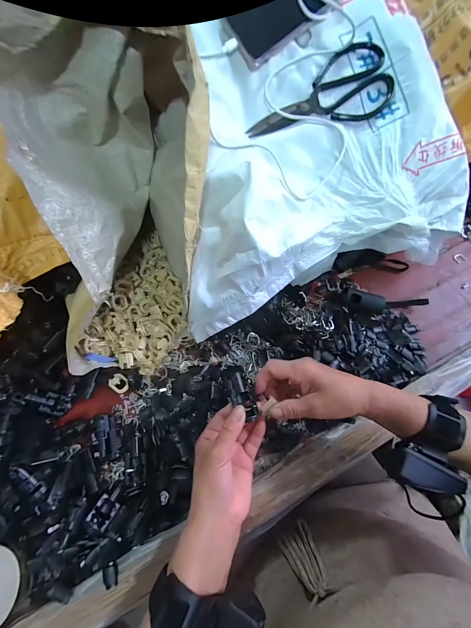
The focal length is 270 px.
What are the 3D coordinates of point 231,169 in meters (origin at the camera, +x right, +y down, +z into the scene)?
(-0.005, -0.183, 0.339)

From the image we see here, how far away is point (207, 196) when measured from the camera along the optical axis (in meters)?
0.36

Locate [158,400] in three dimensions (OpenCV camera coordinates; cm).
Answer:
(-10.8, 12.1, 37.4)

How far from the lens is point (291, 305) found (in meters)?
0.43

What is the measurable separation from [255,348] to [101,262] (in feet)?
0.79

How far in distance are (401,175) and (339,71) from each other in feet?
0.56

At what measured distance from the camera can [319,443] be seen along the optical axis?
0.36m

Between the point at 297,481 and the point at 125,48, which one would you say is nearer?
the point at 125,48

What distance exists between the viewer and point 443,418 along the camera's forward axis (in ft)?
0.86

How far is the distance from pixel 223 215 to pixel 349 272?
26.6 cm

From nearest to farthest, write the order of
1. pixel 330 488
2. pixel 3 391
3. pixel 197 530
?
pixel 197 530
pixel 3 391
pixel 330 488

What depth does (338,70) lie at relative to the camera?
14.76 inches

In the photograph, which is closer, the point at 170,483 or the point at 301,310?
the point at 170,483

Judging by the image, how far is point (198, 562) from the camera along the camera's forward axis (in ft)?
0.75

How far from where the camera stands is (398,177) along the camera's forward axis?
36.7cm

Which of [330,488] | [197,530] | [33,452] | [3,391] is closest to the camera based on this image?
[197,530]

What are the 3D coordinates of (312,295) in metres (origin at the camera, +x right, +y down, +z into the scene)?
(0.133, -0.032, 0.461)

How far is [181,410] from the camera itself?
1.220 ft

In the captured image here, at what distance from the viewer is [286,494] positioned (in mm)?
328

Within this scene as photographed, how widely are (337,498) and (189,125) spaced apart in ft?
1.70

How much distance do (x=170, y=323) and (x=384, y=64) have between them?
1.549ft

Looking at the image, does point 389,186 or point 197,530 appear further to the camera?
point 389,186

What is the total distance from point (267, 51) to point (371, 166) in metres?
0.21
